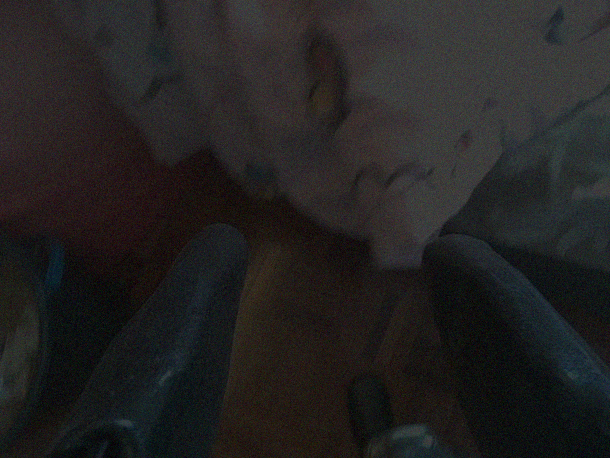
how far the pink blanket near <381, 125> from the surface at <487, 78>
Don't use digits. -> Seven centimetres
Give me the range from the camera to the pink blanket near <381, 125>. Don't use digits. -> Twenty-five centimetres
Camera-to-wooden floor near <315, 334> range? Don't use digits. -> Sixty-six centimetres
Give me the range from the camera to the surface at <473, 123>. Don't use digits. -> Twenty-five centimetres
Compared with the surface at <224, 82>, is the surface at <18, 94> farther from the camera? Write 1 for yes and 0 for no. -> 1
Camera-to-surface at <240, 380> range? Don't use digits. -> Sixty-five centimetres
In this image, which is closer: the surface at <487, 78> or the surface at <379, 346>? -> The surface at <487, 78>
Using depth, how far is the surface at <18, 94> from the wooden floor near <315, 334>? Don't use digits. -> Fifty-two centimetres
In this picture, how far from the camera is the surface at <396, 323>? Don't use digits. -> Sixty-six centimetres
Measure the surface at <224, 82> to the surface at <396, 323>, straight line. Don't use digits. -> Forty-nine centimetres
